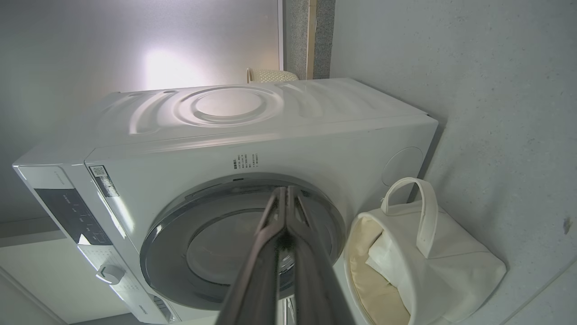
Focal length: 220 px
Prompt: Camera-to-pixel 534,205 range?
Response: 34.1 cm

